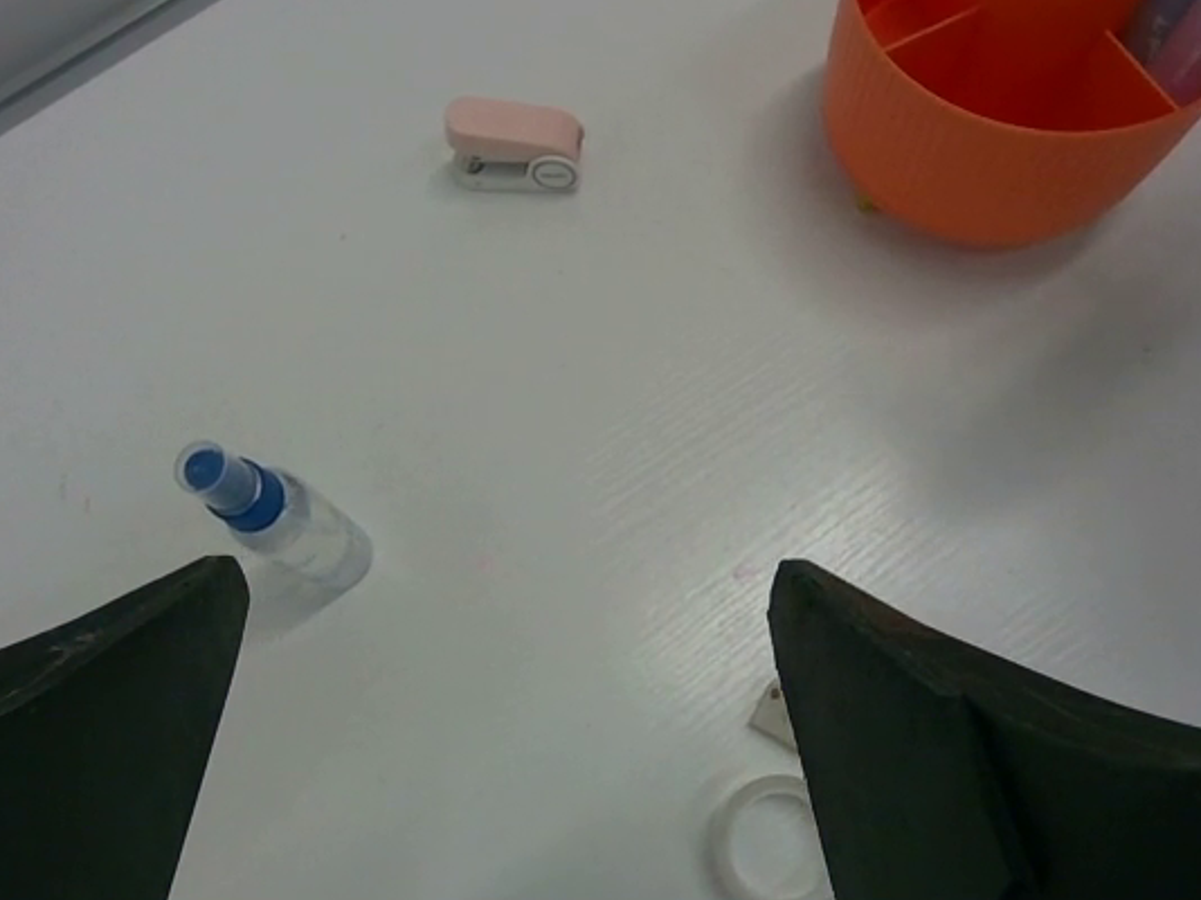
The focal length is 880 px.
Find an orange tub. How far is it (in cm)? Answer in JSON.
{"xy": [959, 138], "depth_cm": 32.2}
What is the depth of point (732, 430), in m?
0.382
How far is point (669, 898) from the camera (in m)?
0.329
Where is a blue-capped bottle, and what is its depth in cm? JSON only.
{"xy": [273, 511], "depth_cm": 29.6}
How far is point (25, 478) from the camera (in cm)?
41.6
